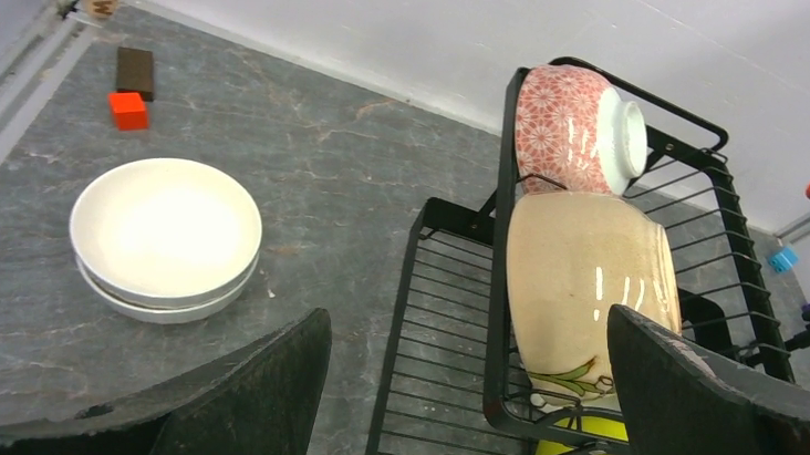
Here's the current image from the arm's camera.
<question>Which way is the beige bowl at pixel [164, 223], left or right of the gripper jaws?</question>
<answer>left</answer>
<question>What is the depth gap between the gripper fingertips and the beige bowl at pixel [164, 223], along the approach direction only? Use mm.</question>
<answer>155 mm</answer>
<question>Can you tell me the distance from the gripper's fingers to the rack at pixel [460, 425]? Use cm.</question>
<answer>32.9 cm</answer>
